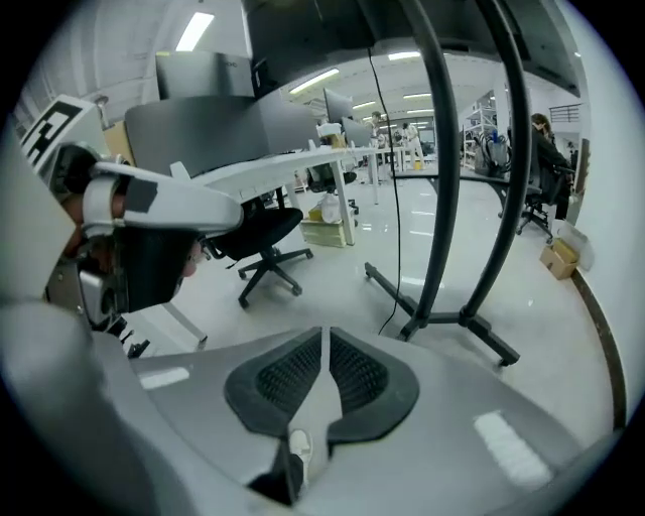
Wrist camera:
Judging by eye, the point at column 427, row 214 is 148.6 cm from the camera.
Judging by eye, the point at column 360, row 270 is 98.8 cm from the camera.
Judging by eye, the point at column 232, row 168 is 36.7 cm from the camera.
